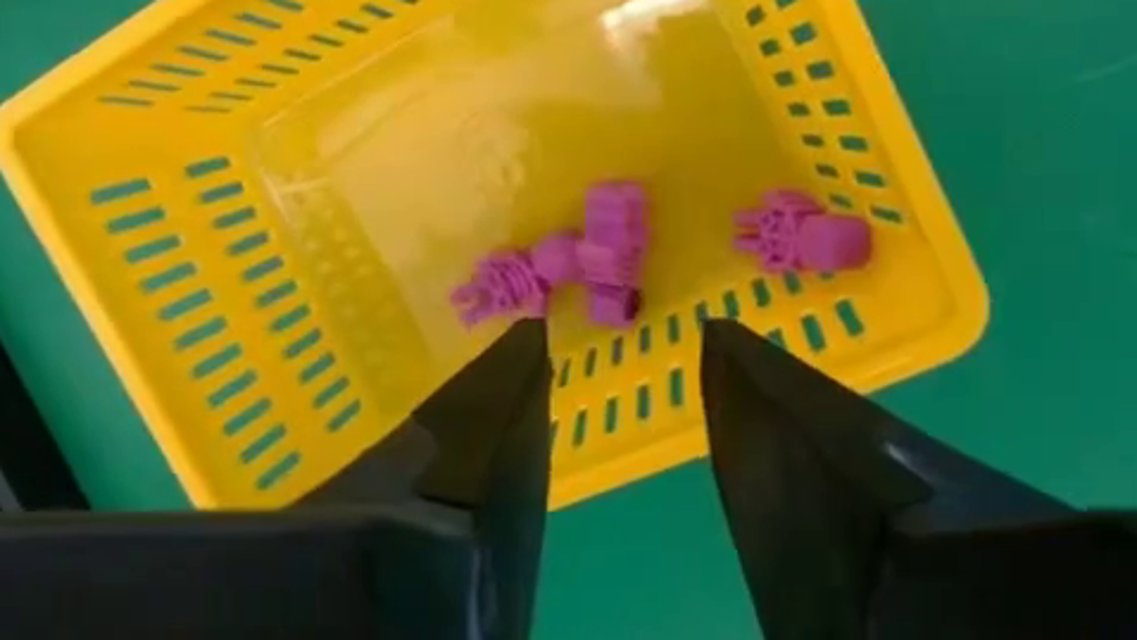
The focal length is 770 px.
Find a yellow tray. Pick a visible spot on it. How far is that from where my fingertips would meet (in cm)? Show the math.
Where the fingertips would meet: at (626, 358), depth ≈ 11.0 cm
Yellow tray: at (120, 98), depth ≈ 14.4 cm
Forward = object depth − fingertip depth = 14.4 − 11.0 = 3.4 cm
Right of the fingertips ≈ -9.2 cm
Down from the fingertips ≈ -4.2 cm
Distance = √(forward² + right² + down²) = √(3.4² + (-9.2)² + (-4.2)²) = 10.7 cm
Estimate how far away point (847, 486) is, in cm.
6.3
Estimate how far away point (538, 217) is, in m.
0.179
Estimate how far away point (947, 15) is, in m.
0.159
